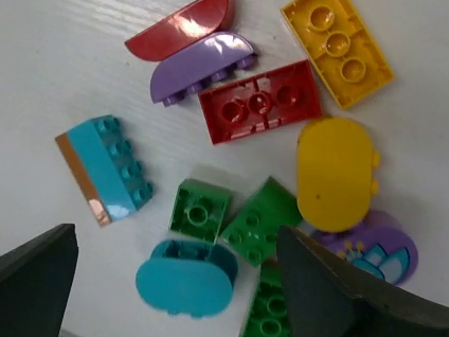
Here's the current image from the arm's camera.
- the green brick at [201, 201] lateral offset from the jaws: 12 mm to the right
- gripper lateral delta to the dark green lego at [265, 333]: 53 mm to the right
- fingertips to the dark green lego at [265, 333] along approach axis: 17 mm
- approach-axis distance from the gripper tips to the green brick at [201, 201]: 80 mm
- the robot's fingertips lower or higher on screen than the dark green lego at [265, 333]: higher
